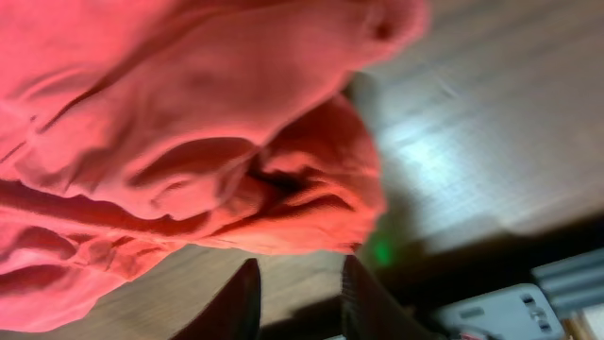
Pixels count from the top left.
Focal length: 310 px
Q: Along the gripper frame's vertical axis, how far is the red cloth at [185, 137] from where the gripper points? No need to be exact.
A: In the wrist camera image, the vertical offset of the red cloth at [185, 137] from the gripper's pointing line is 3 centimetres up.
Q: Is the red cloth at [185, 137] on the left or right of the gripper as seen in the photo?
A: With respect to the fingers, the red cloth at [185, 137] is located on the left.
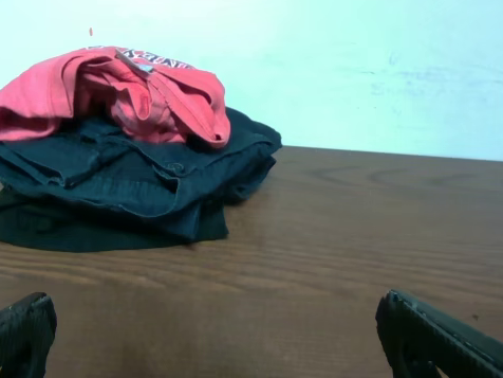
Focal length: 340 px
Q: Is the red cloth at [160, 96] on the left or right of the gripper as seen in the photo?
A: With respect to the fingers, the red cloth at [160, 96] is located on the left.
